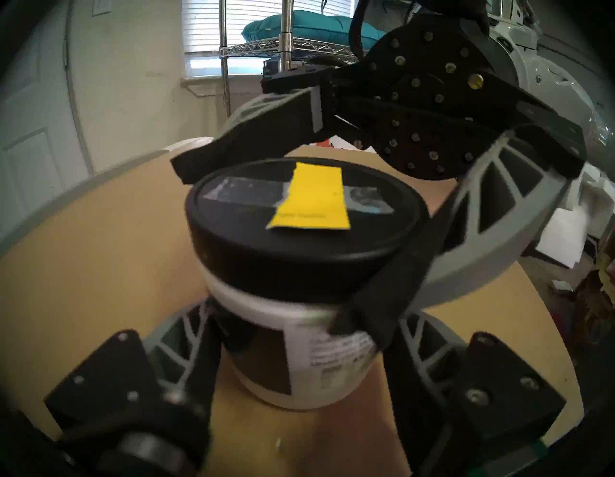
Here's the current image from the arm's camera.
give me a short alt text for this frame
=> Robot grippers around a black-lidded jar
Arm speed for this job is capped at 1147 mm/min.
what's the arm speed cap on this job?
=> The arm speed is capped at 1147 mm/min.
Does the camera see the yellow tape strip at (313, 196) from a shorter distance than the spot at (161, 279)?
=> yes
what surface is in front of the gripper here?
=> a light tan tabletop
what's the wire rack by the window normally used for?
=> It's used for storing things on its shelves.
